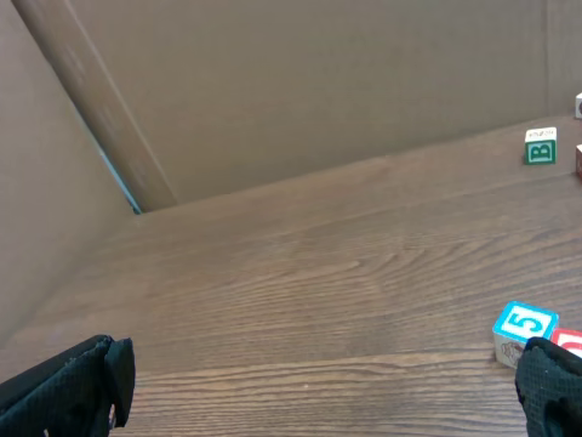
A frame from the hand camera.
The real-world distance between the blue block seen at (525, 328) and the surface at (52, 154) is approximately 73 cm.
From the lens, the blue block seen at (525, 328) is about 23 cm away.
From where the picture was taken, the surface at (523, 308) is about 25 cm away.
The distance between the lens and the surface at (164, 281) is 51 cm.
The z-distance from the camera to the surface at (52, 154) is 68 cm.
The camera depth at the surface at (148, 90) is 69 cm.
Comparing how far the surface at (239, 145) and the surface at (515, 221) are from the camera, the nearer is the surface at (515, 221).
